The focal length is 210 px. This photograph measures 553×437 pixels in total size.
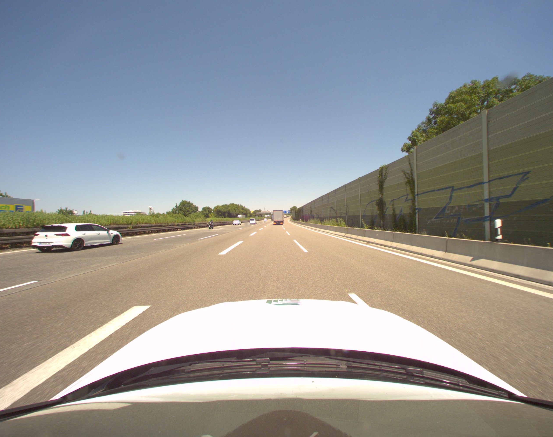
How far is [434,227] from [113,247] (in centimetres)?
1789

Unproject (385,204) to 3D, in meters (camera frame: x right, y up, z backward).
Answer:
(8.09, 1.00, -15.55)

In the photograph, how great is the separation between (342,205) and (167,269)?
22079mm

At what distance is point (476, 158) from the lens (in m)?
8.46

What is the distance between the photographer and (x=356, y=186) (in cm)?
2086

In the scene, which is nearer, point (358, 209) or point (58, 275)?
point (58, 275)

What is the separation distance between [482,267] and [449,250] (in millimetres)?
1458

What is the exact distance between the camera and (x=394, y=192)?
14341 mm

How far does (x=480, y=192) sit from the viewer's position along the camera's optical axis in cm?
836

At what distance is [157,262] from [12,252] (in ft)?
20.3

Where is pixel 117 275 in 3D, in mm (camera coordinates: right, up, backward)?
(-4497, -1599, -6083)

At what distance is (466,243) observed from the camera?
6.97 metres

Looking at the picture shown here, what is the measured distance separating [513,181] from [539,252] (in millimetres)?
3500

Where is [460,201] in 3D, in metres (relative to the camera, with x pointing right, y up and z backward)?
(8.23, 0.76, -9.31)

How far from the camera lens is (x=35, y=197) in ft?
76.5

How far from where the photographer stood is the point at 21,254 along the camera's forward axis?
8.90m

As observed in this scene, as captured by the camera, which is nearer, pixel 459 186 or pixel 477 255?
pixel 477 255

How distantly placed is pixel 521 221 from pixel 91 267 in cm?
1461

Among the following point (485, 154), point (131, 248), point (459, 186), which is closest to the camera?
point (485, 154)

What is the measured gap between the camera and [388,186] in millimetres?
15110

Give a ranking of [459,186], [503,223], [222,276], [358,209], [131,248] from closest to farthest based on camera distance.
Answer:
[222,276]
[503,223]
[459,186]
[131,248]
[358,209]

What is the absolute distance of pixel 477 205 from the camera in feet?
27.9

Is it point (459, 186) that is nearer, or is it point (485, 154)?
point (485, 154)
